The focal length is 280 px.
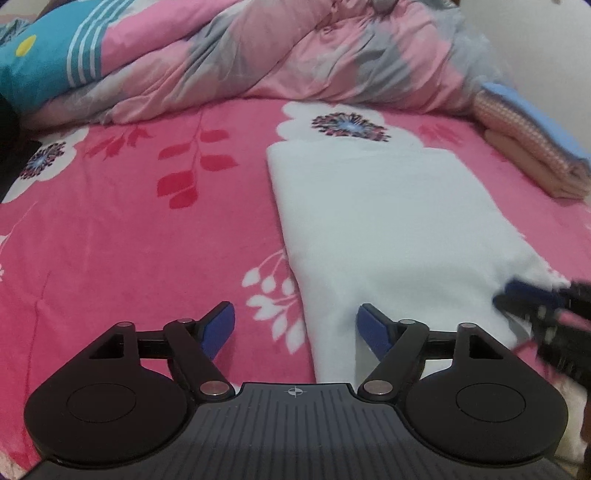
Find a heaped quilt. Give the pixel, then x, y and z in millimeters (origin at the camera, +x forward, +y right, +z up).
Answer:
(288, 63), at (471, -14, 359)

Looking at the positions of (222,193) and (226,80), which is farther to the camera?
(226,80)

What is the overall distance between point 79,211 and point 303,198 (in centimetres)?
25.8

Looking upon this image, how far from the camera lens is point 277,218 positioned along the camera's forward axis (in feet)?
0.835

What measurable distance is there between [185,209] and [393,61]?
48.7cm

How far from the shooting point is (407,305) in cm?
16.5

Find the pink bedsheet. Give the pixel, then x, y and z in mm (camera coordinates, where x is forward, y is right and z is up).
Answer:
[129,229], at (231, -160, 11)

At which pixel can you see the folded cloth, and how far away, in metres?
(388, 229), 0.207 metres

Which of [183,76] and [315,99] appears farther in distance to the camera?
[315,99]

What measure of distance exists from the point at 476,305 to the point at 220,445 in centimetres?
19.4

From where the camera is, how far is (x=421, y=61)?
0.443 metres

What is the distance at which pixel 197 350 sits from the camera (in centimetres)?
7.6

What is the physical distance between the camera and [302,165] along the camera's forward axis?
272 mm

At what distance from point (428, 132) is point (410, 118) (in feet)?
0.206

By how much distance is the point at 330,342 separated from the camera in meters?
0.150

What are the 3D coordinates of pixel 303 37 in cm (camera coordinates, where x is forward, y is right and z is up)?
(47.5, 1.6, 44.0)

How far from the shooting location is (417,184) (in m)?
0.258

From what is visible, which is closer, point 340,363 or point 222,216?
point 340,363

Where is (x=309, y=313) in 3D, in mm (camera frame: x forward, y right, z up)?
(171, 9, -46)

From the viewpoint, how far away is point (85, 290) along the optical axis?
0.582 ft
